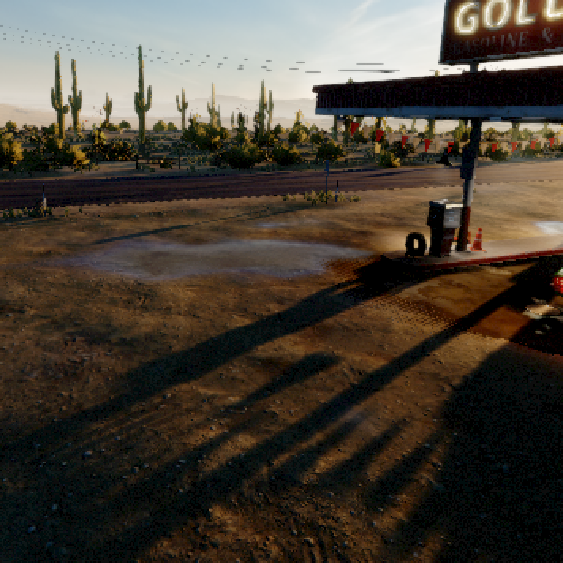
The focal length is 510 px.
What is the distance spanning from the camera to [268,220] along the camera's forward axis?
1878cm

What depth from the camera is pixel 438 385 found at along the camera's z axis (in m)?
7.99

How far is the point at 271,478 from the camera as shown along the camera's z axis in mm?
5824

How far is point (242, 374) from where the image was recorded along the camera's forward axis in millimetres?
8024

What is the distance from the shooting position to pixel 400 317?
10.5 meters

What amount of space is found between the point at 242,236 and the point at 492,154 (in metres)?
35.3

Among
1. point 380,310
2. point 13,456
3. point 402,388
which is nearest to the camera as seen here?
point 13,456

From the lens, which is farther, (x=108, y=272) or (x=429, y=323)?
(x=108, y=272)

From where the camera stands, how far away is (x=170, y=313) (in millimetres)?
10200

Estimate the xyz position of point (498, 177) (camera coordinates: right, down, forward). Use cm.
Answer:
(1397, -673, 3269)

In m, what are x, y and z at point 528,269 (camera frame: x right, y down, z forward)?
(6.88, -0.37, 14.39)

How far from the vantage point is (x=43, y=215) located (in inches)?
708

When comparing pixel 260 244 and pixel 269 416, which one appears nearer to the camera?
pixel 269 416

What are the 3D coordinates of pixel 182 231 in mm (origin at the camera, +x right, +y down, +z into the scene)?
(-3303, -1684, 16680)

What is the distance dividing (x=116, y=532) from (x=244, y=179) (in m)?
25.3

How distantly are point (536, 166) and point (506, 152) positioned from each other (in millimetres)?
3987

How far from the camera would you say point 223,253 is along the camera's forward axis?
1452 cm

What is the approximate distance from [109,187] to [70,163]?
738 centimetres

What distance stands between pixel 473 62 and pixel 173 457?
11061 mm

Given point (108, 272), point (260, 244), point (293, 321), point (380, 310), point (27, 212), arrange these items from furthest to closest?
point (27, 212)
point (260, 244)
point (108, 272)
point (380, 310)
point (293, 321)

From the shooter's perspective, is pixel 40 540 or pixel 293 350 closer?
pixel 40 540

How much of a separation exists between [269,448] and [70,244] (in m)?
11.0

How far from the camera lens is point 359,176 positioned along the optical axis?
31778 millimetres
